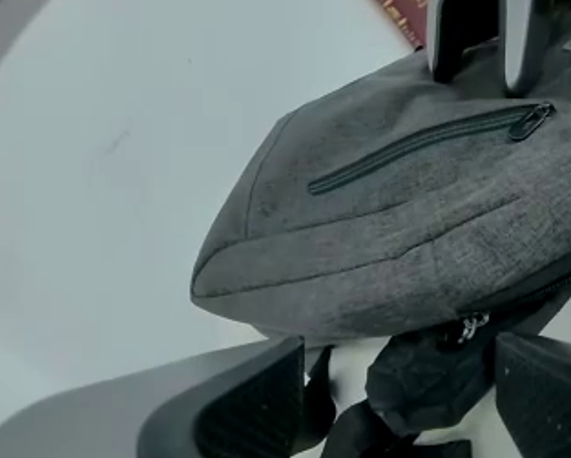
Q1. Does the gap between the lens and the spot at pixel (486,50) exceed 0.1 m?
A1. yes

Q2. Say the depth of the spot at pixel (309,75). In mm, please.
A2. 470 mm

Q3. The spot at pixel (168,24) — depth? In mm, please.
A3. 417 mm

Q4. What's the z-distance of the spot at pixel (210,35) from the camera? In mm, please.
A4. 432 mm

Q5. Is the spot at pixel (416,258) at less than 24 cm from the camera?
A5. yes

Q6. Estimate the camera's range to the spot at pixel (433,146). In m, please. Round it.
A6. 0.14 m

